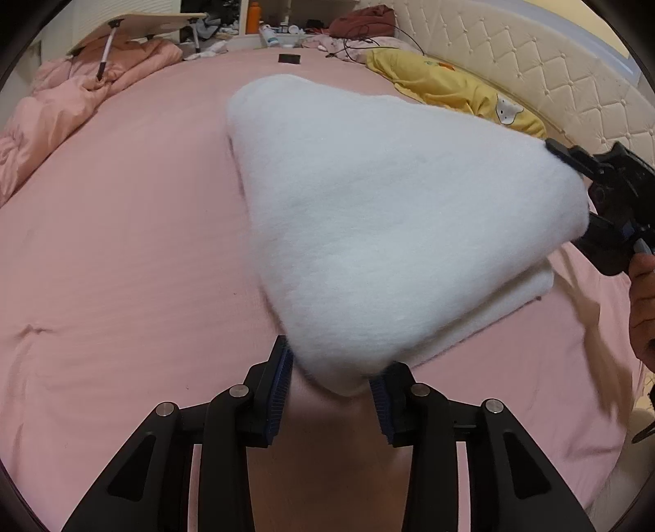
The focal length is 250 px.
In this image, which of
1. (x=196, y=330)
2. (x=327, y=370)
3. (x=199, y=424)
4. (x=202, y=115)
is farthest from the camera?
(x=202, y=115)

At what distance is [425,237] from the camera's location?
0.081 metres

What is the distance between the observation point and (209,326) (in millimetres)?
124

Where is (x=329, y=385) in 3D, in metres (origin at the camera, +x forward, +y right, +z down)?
(0.102, 0.001, 0.046)

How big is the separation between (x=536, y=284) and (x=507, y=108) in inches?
18.74

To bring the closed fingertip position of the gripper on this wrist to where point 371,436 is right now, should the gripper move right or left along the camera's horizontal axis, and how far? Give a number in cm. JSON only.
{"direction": "right", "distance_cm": 2.2}

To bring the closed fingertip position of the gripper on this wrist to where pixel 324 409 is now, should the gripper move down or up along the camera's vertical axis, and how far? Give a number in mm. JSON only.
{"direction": "down", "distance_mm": 28}

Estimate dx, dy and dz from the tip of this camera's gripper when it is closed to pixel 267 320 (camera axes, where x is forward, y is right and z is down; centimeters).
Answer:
(0.1, -3.2, -1.2)

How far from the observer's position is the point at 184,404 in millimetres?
99

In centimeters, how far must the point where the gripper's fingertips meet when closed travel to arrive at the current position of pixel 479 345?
9.8

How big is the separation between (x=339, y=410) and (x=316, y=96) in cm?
18.8

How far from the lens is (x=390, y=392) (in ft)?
0.256

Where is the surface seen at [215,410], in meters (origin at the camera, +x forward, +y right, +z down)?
(0.065, -0.034, 0.041)

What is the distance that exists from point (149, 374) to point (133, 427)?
3.2 cm

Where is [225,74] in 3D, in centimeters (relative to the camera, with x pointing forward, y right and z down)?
(44.0, -25.6, -51.4)

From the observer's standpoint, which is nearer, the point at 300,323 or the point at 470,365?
the point at 300,323

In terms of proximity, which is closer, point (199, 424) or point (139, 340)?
point (199, 424)

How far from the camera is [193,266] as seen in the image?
0.467 ft

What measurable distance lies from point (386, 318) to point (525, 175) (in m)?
0.105

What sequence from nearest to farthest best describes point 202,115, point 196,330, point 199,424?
point 199,424
point 196,330
point 202,115

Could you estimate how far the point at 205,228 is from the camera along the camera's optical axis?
0.160 m

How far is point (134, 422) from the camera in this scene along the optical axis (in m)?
0.086

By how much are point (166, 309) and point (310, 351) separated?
0.094 metres

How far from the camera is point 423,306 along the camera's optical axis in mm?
78

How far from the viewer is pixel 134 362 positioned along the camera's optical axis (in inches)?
4.06

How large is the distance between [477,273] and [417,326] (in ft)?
0.106

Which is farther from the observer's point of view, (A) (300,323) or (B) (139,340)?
(B) (139,340)
